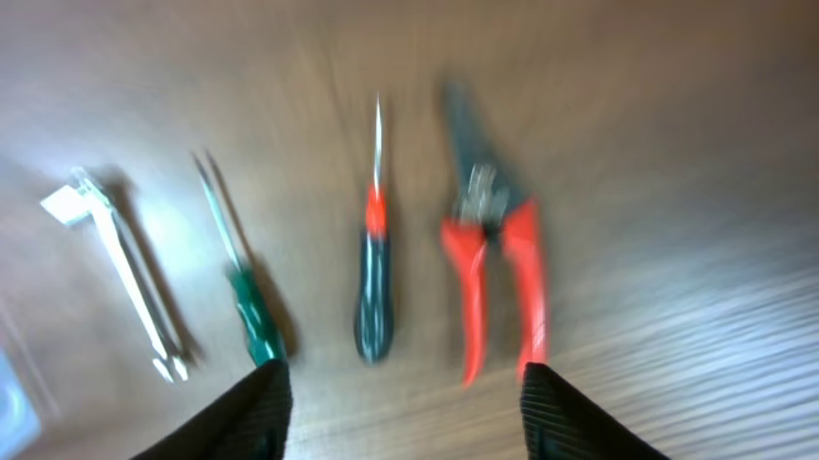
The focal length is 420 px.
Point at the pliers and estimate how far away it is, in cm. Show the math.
Pixel: (493, 212)
Endpoints: (442, 237), (536, 223)
Apparent span = √((536 − 442)² + (237 − 223)²) = 95 px
Physical span ≈ 5.0 cm
Distance from the camera = focal length × physical span / apparent span = 420 × 5.0 / 95 = 22.1 cm
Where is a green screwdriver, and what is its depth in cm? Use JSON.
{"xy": [265, 345], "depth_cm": 23.8}
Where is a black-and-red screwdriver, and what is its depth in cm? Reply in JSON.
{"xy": [374, 326], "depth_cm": 22.8}
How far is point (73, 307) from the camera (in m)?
0.26
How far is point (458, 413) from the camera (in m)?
0.26
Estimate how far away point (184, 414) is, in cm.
26.9
